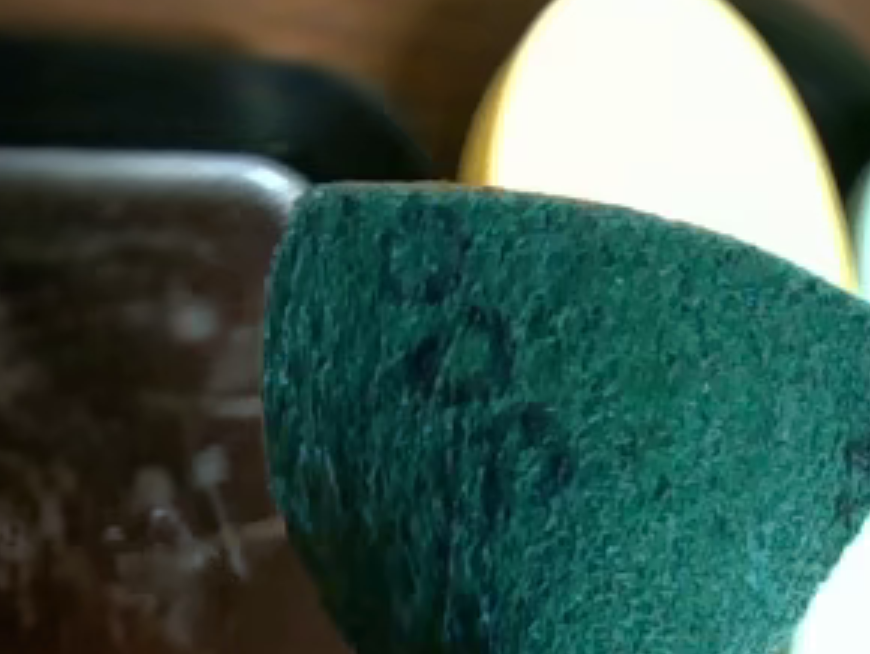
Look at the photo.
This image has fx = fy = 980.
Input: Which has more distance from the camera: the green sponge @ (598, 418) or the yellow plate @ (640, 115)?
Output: the yellow plate
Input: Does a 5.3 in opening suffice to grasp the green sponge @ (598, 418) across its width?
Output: yep
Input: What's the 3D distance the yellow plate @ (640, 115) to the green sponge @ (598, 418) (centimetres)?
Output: approximately 23.8 cm
